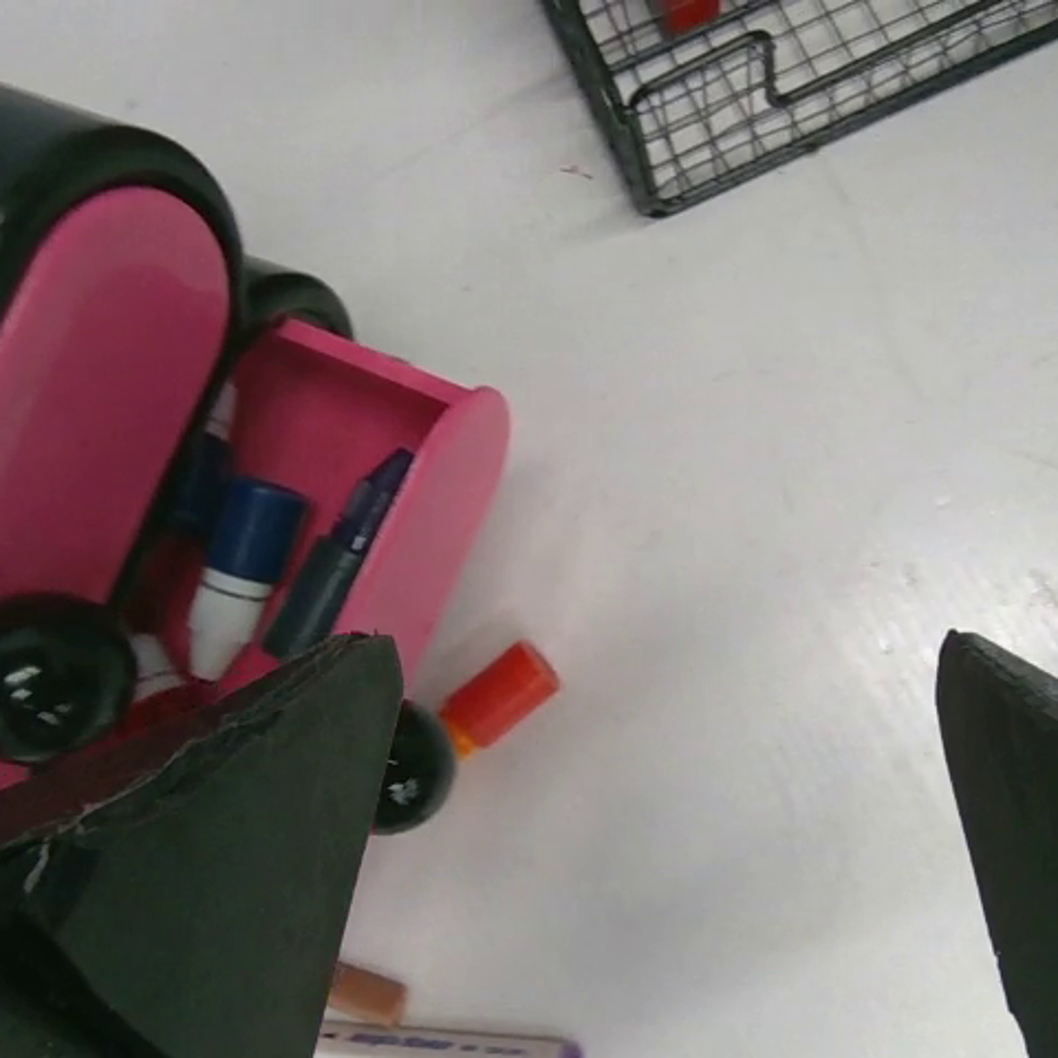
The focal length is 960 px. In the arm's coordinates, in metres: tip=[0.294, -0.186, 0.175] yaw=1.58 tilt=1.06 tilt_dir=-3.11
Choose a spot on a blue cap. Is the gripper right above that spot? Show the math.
Blue cap: pixel (265, 508)
Spot straight below the gripper: (691, 684)
Offset right in the picture ≈ -0.103 m
Offset up in the picture ≈ 0.040 m
Picture right, in the arm's axes = (cos(yaw), sin(yaw)) = (cos(1.58), sin(1.58)) = (-0.009, 1.000)
Picture up, in the arm's axes = (-sin(yaw), cos(yaw)) = (-1.000, -0.009)
Move = offset right × picture right + offset up × picture up = -0.103 × (-0.009, 1.000) + 0.040 × (-1.000, -0.009) = (-0.039, -0.103) m
New position = tip + move = (0.294, -0.186) + (-0.039, -0.103) = (0.255, -0.289) m
Distance to move = √((-0.039)² + (-0.103)²) = 0.110 m
Lined up (within 0.02 m)? 0.110 ≥ 0.02, so no
